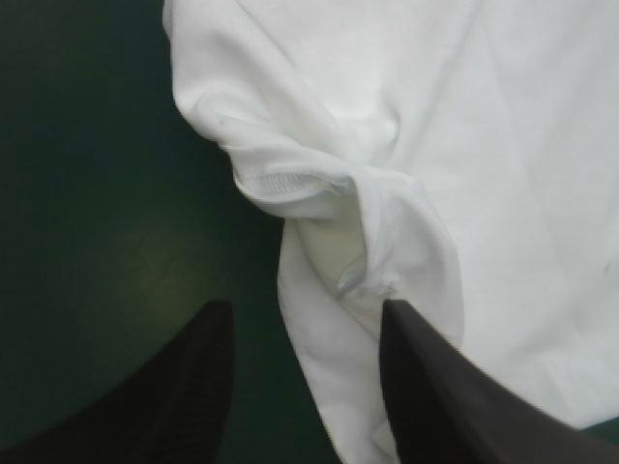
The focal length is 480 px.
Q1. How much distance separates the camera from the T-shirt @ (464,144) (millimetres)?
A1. Roughly 196 millimetres.

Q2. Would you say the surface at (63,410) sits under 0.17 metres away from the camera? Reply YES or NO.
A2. NO

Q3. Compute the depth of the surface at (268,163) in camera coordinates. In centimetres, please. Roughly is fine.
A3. 16 centimetres or so.

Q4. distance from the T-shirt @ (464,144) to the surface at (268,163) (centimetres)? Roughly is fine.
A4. It comes to 9 centimetres.

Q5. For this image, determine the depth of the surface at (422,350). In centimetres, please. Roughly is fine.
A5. 9 centimetres.

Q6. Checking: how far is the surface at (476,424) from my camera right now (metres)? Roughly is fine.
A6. Depth: 0.07 metres.

